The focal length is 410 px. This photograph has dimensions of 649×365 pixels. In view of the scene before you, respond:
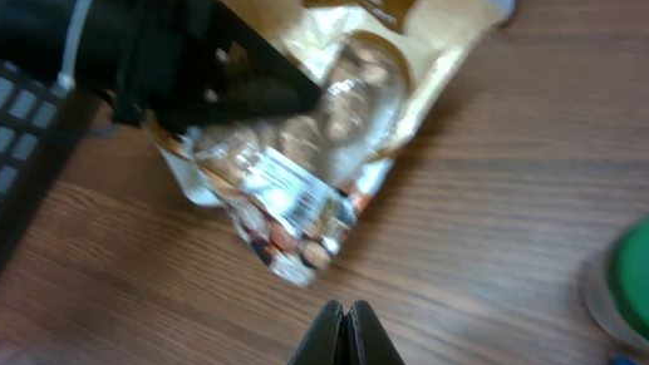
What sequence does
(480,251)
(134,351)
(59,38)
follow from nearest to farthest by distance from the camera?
(59,38), (480,251), (134,351)

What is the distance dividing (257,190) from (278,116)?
0.044 meters

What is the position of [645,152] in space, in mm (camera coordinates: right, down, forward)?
(217, -20, 262)

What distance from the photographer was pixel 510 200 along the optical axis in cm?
28.4

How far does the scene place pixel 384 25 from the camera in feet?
0.809

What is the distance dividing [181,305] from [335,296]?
13.9cm

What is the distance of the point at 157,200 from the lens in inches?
15.82

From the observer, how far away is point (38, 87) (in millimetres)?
408

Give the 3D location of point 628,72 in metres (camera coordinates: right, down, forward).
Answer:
(0.223, -0.081, 0.283)

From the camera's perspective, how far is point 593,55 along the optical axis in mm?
296

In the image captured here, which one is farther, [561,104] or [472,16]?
[561,104]

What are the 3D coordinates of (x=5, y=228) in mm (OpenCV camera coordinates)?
(-324, 47, 429)

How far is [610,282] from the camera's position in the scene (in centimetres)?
18.9

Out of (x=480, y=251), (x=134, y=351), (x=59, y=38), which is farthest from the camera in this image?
(x=134, y=351)

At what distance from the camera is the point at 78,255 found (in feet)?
1.362

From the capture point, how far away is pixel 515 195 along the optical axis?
28.4cm

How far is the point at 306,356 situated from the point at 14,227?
488mm

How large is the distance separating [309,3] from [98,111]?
13.43 inches

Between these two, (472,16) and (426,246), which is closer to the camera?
(472,16)

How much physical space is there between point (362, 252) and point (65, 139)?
0.358 m

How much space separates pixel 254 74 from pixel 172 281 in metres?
0.227

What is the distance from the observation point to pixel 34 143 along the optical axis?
42.4 cm

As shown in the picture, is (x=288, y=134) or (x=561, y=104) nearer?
(x=288, y=134)
